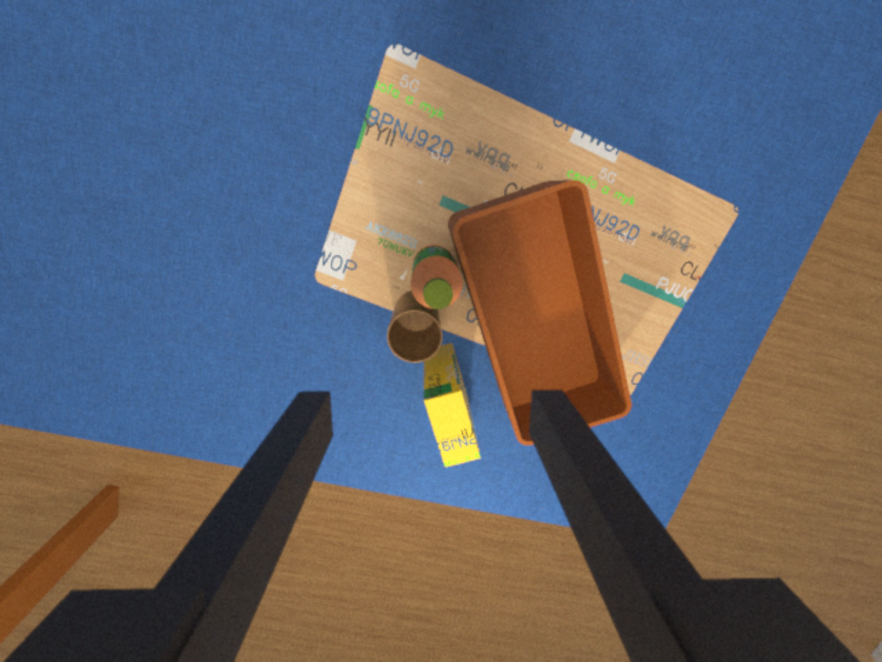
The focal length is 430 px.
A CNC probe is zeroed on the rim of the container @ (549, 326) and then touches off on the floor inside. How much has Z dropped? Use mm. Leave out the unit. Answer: 95
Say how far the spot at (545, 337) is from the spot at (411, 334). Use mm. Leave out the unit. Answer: 193
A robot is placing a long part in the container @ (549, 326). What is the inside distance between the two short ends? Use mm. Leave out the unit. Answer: 295
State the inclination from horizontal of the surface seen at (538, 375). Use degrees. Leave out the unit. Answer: 0
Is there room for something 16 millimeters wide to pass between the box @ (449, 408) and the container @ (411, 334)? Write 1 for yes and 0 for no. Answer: 1
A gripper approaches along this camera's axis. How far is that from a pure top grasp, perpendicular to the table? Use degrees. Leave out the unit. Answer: 19
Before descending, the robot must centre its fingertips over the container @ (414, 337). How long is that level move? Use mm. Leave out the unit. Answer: 87
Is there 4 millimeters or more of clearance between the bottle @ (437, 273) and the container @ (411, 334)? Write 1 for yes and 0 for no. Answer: 1
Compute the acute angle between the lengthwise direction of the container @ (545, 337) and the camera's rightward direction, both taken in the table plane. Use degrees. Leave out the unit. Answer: 72
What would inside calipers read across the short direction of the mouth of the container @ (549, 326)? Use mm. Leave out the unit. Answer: 142
